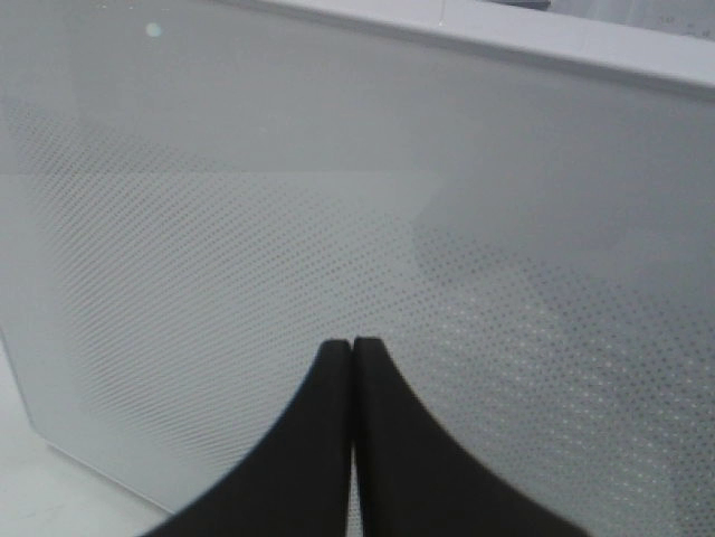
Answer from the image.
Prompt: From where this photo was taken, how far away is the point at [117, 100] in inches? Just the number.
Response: 6.7

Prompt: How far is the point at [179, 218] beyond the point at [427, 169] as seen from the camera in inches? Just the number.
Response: 1.8

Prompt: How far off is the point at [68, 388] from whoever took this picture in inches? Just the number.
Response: 10.4

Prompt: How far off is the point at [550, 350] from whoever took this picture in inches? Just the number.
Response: 5.5

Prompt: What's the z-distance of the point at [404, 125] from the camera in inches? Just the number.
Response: 5.2

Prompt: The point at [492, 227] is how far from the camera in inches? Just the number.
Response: 5.2

